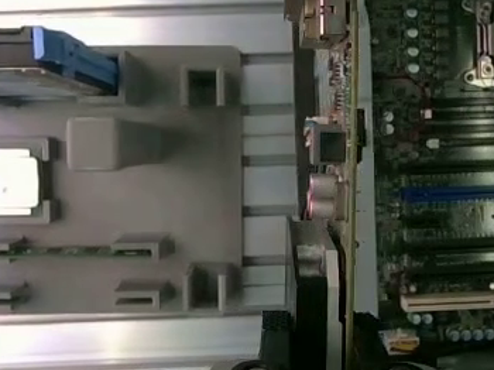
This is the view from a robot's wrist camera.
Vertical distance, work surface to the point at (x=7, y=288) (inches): 0.7
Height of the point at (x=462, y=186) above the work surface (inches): 0.6
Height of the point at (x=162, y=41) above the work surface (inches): 0.0
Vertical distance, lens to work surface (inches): 17.3
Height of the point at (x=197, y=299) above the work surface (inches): 1.2
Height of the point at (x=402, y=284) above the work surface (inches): 0.9
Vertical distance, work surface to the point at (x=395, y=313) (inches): 0.6
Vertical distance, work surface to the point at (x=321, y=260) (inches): 11.7
